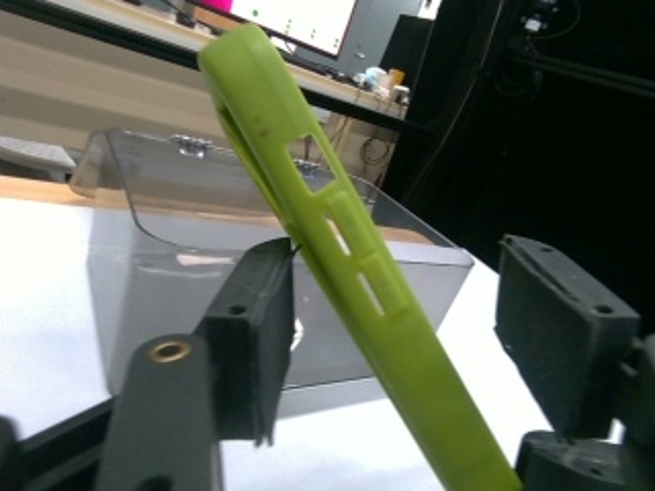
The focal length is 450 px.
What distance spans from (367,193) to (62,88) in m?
1.193

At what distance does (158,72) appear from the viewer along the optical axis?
1328 mm

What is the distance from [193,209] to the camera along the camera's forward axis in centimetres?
37.4

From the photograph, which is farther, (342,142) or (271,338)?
(342,142)

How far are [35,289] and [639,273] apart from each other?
1.304 meters

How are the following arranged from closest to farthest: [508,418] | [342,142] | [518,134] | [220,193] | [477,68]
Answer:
[508,418], [220,193], [477,68], [518,134], [342,142]

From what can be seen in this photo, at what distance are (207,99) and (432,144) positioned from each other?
750mm

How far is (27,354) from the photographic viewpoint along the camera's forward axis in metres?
0.241

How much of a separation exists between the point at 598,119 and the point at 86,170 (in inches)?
52.52

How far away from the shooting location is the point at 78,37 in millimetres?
1203

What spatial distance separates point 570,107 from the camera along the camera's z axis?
131.1 cm

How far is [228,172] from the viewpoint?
0.369m

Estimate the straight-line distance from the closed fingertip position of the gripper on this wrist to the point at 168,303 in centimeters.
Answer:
13.3

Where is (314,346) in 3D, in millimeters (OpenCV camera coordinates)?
(-8, 62, 272)

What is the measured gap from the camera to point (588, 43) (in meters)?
1.242

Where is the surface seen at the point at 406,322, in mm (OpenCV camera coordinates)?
(16, 16, 90)

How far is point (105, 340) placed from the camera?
0.243 meters

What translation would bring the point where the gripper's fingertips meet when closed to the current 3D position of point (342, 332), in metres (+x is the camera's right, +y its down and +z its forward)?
(-0.006, 0.047, 0.164)

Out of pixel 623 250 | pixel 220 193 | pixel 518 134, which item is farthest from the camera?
pixel 518 134

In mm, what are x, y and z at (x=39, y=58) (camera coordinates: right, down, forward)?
(-749, -490, 1193)

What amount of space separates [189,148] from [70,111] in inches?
46.28

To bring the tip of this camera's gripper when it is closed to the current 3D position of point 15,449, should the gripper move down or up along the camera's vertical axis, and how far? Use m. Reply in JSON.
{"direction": "down", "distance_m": 0.017}

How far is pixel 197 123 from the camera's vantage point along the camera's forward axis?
1458 millimetres

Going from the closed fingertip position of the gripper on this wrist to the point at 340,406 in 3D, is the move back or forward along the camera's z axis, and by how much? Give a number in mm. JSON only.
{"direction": "forward", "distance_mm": 171}

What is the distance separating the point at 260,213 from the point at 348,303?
1.063 feet

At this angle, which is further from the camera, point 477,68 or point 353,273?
point 477,68

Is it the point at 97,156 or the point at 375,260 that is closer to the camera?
the point at 375,260
